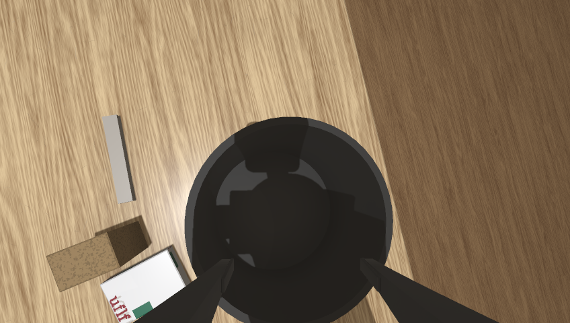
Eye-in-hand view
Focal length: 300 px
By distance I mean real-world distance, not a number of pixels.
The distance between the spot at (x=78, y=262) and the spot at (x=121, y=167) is 84 millimetres.
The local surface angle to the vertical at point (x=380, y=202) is 2°.
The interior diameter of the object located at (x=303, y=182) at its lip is 120 millimetres.
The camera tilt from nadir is 11°.
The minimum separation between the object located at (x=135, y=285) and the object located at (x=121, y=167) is 48 millimetres.
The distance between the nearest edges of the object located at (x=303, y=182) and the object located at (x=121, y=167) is 61 millimetres.
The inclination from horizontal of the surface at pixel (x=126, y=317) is 0°.
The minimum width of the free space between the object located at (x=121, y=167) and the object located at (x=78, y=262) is 17 millimetres.
